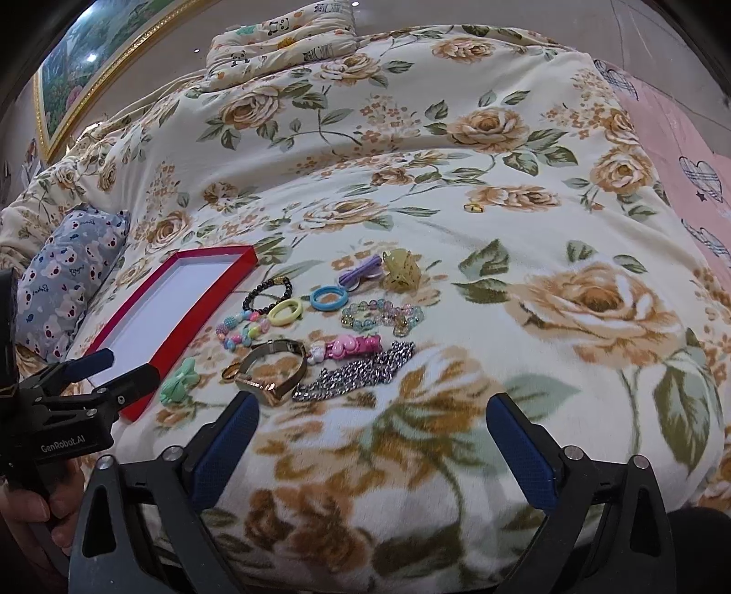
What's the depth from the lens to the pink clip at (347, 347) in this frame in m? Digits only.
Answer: 0.211
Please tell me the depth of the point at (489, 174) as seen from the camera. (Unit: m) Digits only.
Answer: 0.465
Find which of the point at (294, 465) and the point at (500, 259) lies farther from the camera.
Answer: point at (500, 259)
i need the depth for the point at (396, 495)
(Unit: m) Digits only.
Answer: 0.132
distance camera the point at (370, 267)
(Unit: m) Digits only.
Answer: 0.291
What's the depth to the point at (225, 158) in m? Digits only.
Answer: 0.571
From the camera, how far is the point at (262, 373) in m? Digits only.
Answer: 0.215
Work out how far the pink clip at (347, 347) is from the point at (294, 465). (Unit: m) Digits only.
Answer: 0.095
